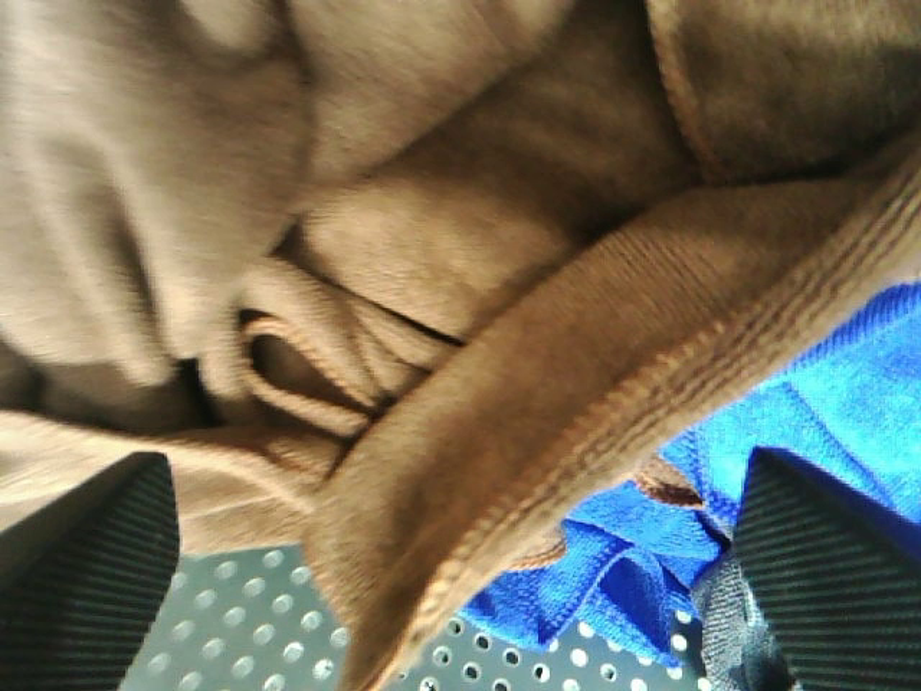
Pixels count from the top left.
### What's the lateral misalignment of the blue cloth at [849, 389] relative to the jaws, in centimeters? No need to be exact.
8 cm right

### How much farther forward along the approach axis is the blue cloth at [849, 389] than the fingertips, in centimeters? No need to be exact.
3 cm

